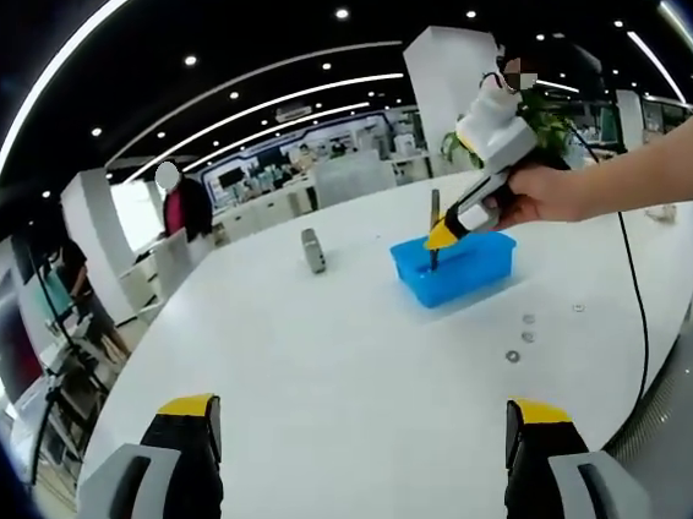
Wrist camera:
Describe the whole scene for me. A large white table stands in a bright, open office or lab with a dark ceiling and strips of white light. On the table are a blue bin, a small grey object and a few small ring-shaped pieces, and a person's hand holds a white and black gripping tool with yellow tips over the bin. Other people and cluttered work areas can be seen in the background.
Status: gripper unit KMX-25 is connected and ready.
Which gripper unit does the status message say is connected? The connected gripper unit is KMX-25.
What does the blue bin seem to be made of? Plastic, by the look of it.
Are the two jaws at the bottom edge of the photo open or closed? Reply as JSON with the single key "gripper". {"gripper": "open"}
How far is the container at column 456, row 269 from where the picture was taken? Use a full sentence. Along the camera's viewing axis, the container at column 456, row 269 is 0.315 meters out.
